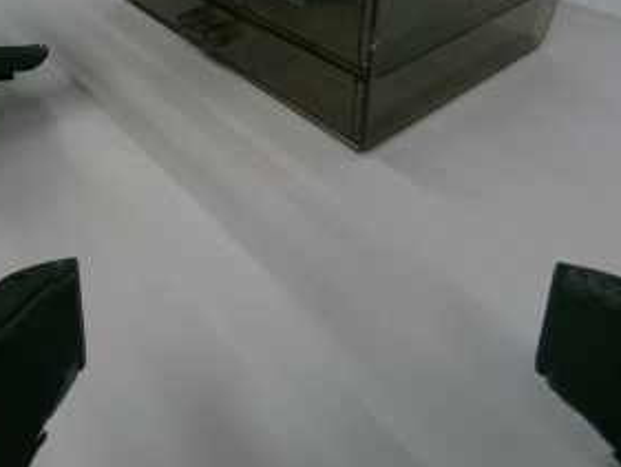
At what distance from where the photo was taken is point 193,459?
0.428 feet

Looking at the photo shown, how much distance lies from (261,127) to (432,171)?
0.08 m

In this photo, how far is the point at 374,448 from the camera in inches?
5.26

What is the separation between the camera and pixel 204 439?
13.4 centimetres

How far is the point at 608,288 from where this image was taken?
0.271 feet

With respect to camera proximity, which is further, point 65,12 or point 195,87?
point 65,12

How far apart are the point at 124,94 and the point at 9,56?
0.06m

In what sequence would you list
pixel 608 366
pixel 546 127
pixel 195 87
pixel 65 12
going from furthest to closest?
pixel 65 12, pixel 195 87, pixel 546 127, pixel 608 366

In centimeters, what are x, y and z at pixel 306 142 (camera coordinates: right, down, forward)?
(-0.3, -4.1, 22.0)

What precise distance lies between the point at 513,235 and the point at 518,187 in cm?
2.7

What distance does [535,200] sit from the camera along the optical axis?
0.20 m

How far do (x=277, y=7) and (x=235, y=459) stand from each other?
0.17m

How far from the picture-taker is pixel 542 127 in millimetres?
224

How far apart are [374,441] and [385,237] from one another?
74mm

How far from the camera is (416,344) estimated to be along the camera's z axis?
154 mm

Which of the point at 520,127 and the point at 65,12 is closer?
the point at 520,127

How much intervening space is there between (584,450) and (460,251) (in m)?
0.07

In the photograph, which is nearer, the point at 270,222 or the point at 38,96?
the point at 270,222

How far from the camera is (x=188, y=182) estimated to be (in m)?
0.20

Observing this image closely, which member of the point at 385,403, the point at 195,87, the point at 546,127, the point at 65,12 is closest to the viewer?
the point at 385,403

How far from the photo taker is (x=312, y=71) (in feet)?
0.68

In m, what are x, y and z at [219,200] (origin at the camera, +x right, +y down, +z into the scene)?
(-0.038, -0.014, 0.197)

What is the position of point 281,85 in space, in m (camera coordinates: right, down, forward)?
(-0.014, -0.070, 0.229)
